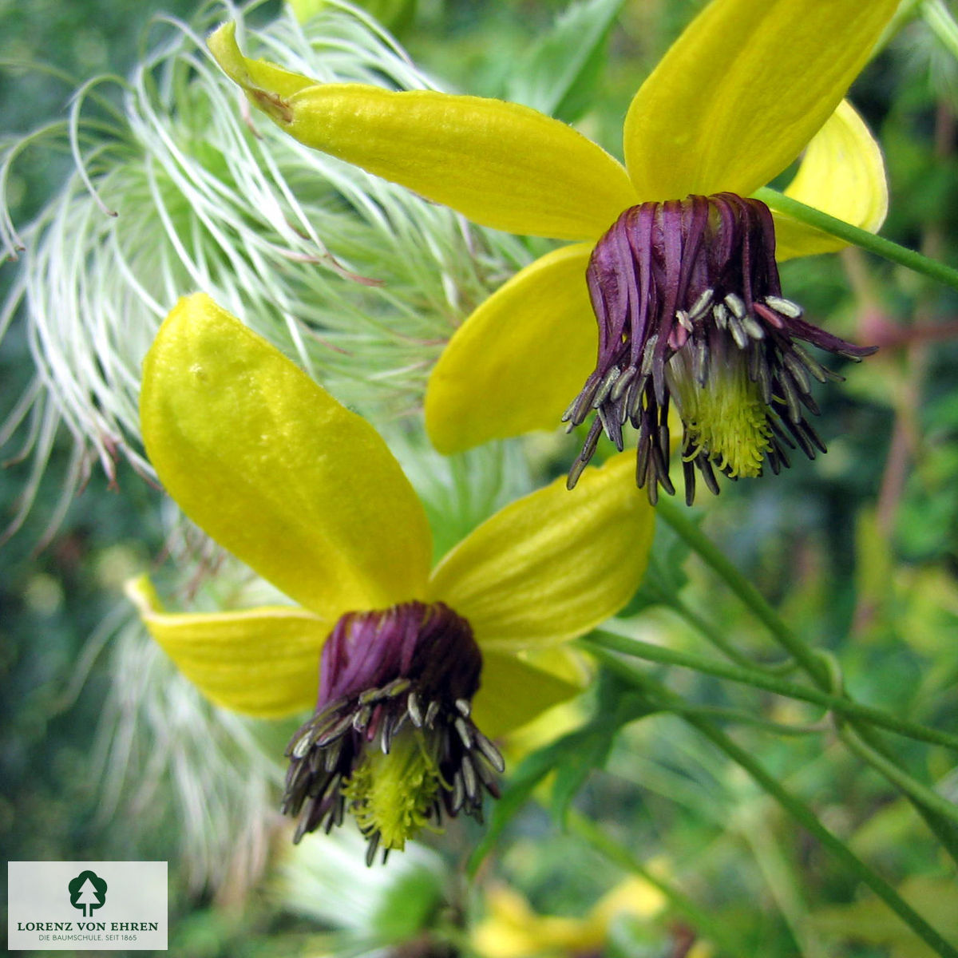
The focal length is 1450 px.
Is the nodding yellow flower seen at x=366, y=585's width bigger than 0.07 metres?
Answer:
no
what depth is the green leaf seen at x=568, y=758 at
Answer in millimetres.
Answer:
130 millimetres
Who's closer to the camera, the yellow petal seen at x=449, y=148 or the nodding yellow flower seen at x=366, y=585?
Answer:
the yellow petal
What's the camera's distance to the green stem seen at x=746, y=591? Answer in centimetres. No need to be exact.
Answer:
12 centimetres
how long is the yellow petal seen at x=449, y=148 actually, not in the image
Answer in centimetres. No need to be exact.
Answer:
3 centimetres
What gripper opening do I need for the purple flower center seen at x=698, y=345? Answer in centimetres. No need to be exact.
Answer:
2 centimetres
